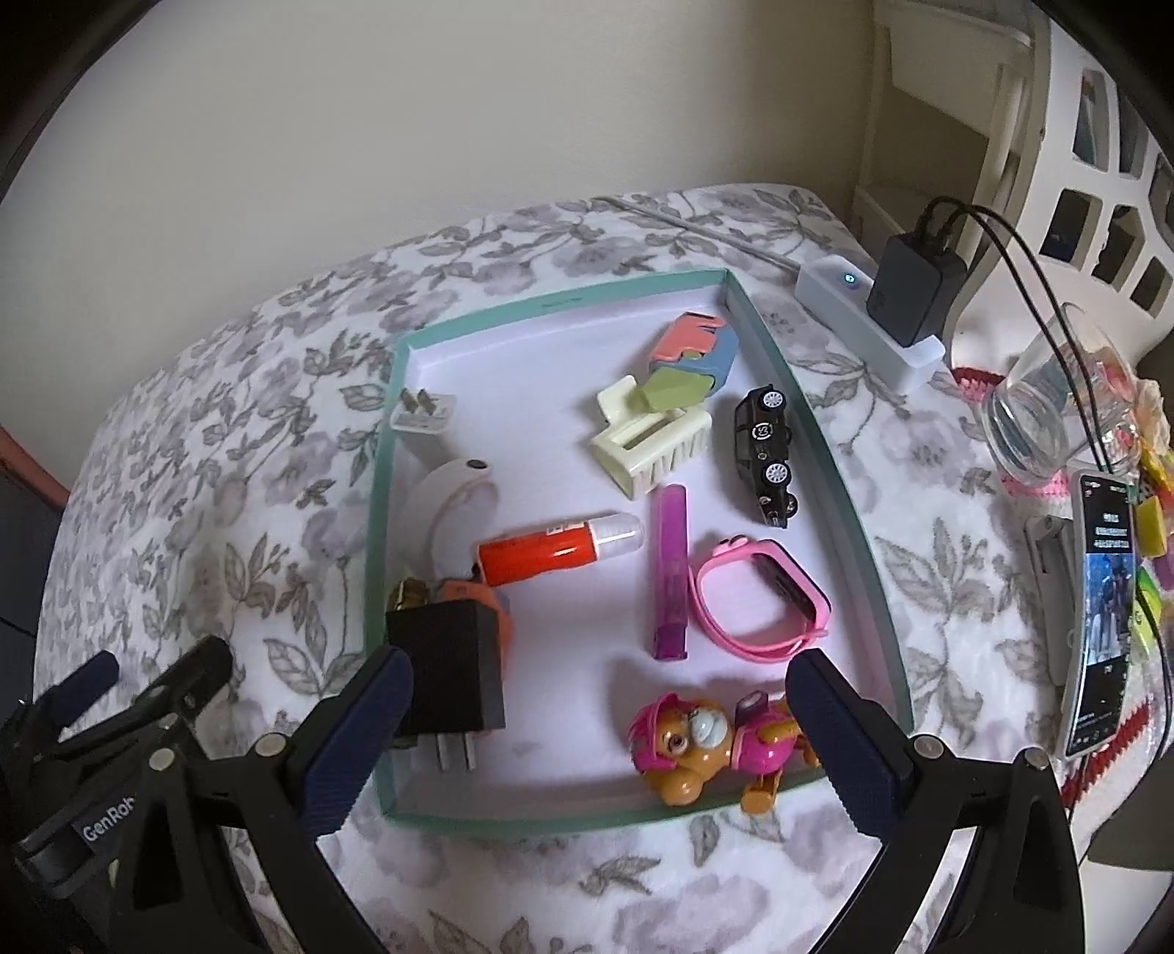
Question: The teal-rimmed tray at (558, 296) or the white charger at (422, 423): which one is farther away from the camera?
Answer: teal-rimmed tray

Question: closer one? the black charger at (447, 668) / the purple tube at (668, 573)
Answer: black charger

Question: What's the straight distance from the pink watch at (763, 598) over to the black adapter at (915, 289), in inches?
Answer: 7.8

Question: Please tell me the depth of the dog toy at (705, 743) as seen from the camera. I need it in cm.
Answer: 14.4

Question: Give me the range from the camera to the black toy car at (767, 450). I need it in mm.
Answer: 199

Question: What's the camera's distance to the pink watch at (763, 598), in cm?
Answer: 20.0

